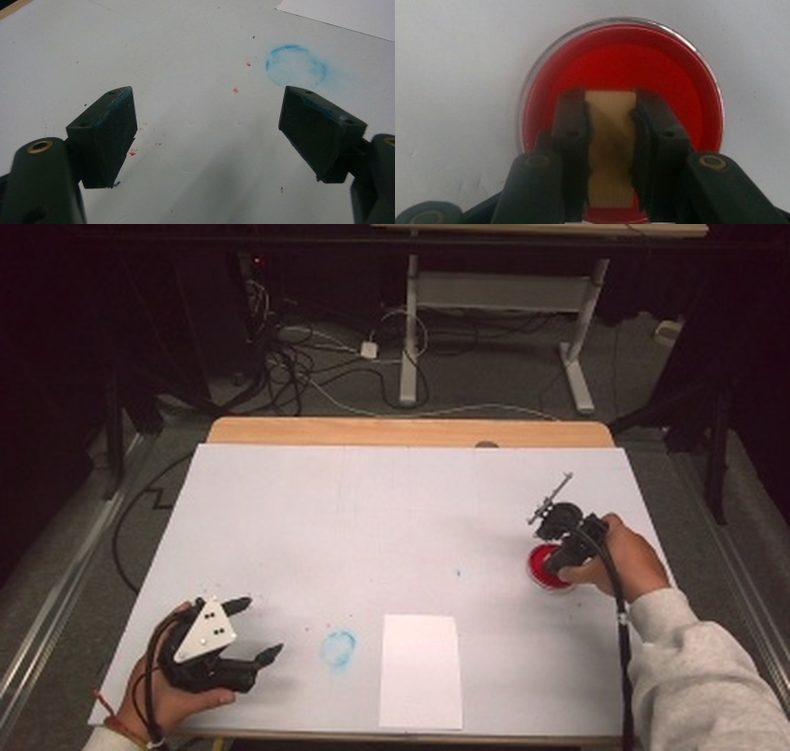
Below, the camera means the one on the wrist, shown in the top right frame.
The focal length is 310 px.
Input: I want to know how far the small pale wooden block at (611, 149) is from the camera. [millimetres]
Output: It's about 96 mm away.
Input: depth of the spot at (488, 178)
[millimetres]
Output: Approximately 124 mm.
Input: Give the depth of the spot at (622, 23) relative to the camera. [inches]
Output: The depth is 4.4 in.
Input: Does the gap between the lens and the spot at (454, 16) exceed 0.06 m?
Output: yes
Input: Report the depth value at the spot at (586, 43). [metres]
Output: Approximately 0.111 m.
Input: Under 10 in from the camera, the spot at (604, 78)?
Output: yes
